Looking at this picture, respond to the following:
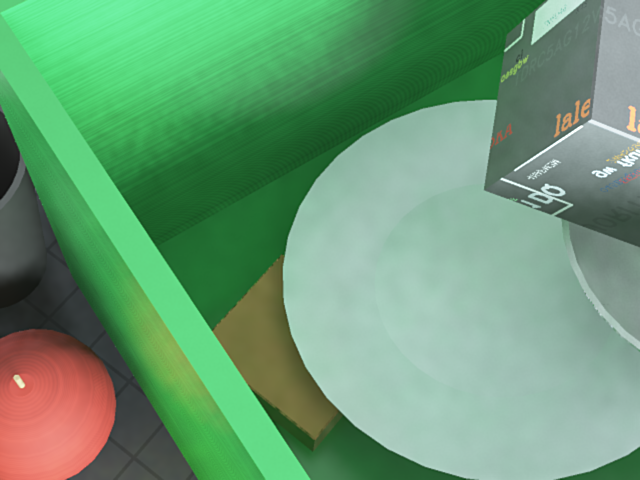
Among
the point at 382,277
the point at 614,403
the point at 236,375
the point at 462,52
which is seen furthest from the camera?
the point at 462,52

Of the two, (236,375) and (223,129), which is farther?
(223,129)

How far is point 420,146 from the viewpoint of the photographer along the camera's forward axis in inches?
21.40

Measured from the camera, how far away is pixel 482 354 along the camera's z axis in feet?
1.615

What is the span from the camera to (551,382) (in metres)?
0.483

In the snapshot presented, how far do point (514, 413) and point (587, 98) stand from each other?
0.587ft

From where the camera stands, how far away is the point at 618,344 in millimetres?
489

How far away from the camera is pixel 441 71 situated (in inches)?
22.75

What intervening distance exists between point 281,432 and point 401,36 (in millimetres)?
203

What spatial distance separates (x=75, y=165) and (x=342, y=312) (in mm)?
210

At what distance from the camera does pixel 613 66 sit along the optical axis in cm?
35.0

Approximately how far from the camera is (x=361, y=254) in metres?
0.519

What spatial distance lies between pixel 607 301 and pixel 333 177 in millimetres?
151

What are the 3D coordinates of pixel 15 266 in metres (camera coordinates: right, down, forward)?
(-0.143, 0.012, 0.491)

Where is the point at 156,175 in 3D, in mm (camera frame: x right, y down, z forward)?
(-76, -30, 484)

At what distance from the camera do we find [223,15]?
0.413 metres

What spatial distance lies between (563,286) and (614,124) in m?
0.177

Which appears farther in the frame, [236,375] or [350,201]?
[350,201]

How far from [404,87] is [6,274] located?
0.754ft

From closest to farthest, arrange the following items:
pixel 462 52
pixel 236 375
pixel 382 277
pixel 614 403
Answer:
pixel 236 375
pixel 614 403
pixel 382 277
pixel 462 52

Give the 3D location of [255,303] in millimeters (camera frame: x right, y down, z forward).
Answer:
(-31, 31, 508)

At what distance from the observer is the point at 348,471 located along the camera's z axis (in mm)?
497

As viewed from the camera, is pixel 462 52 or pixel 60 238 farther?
pixel 462 52
